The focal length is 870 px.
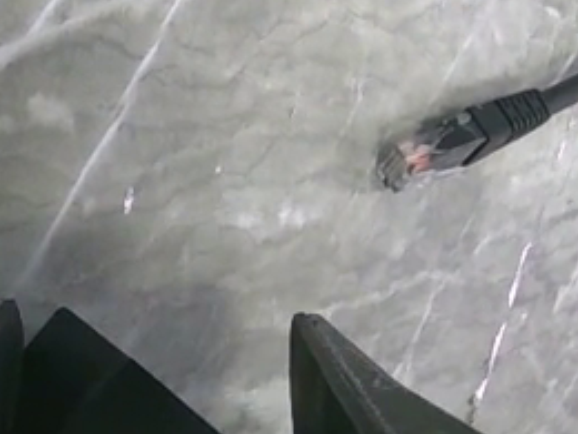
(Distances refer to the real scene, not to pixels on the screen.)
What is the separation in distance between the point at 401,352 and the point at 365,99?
0.07m

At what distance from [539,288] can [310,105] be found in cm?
10.4

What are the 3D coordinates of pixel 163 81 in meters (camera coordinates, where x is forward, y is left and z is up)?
(0.157, 0.023, 0.025)

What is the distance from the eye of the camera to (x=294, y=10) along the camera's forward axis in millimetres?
172

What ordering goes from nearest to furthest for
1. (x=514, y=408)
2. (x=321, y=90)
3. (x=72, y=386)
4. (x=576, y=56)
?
(x=72, y=386) → (x=321, y=90) → (x=576, y=56) → (x=514, y=408)

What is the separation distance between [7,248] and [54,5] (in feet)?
0.14

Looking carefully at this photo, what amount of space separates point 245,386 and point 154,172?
0.182 ft

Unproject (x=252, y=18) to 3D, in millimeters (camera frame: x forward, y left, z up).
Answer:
(166, 7, 37)

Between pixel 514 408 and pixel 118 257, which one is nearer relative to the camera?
pixel 118 257

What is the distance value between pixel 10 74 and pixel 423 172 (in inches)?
3.74

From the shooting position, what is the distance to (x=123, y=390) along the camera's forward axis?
0.14 metres

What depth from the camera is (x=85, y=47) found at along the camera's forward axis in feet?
0.48

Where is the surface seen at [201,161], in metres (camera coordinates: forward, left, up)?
(0.166, 0.017, 0.011)

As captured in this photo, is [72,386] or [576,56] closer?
[72,386]

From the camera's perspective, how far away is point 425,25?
19.6 cm

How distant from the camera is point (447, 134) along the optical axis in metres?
0.19

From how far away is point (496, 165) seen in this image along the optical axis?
224mm

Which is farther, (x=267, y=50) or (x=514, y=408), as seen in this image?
(x=514, y=408)

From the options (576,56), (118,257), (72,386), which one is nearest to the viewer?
(72,386)

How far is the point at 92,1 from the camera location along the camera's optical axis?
144mm

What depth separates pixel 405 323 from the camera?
21.7cm

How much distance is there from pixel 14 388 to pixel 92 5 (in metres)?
0.07

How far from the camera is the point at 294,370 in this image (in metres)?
0.14
